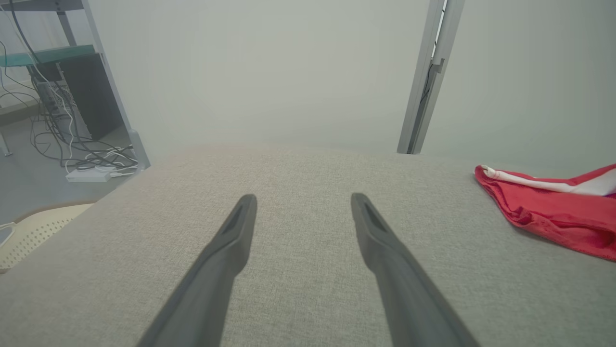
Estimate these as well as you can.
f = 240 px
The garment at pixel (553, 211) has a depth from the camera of 23.3 cm.
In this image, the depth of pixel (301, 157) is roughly 40.3 cm.
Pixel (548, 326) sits 16.2 cm from the camera.
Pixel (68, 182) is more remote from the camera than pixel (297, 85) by 41.3 cm.
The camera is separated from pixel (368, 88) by 62.1 cm.
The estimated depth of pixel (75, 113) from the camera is 130.9 cm.
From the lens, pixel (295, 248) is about 22.7 cm away.
